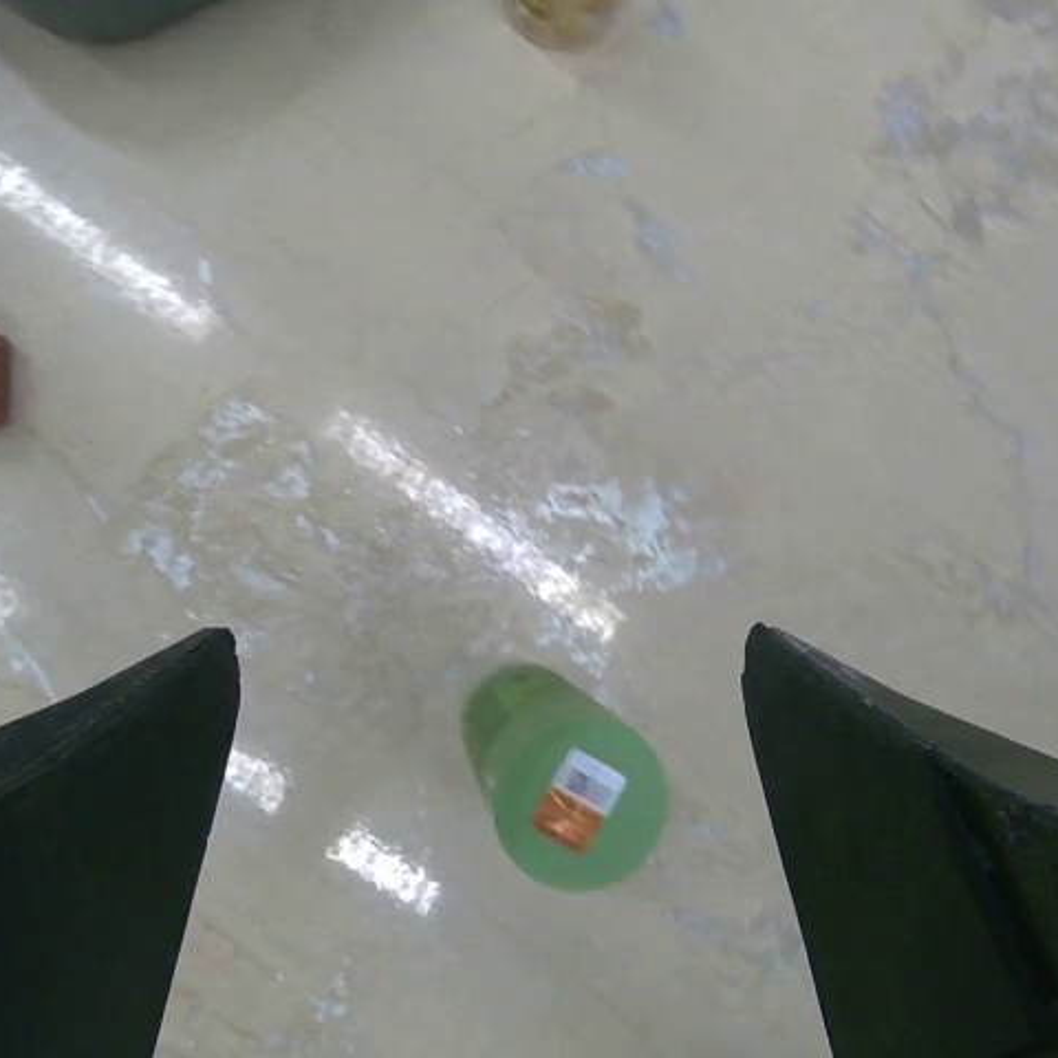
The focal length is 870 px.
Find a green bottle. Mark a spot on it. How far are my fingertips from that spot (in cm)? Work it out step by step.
Where the fingertips would meet: pixel (490, 647), depth ≈ 14.9 cm
Green bottle: pixel (571, 781), depth ≈ 23.6 cm
Forward = object depth − fingertip depth = 23.6 − 14.9 = 8.7 cm
Right of the fingertips ≈ 2.1 cm
Down from the fingertips ≈ 4.7 cm
Total distance = √(forward² + right² + down²) = √(8.7² + 2.1² + 4.7²) = 10.1 cm
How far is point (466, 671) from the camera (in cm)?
34.2
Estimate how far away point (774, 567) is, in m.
0.357
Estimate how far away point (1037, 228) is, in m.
0.374
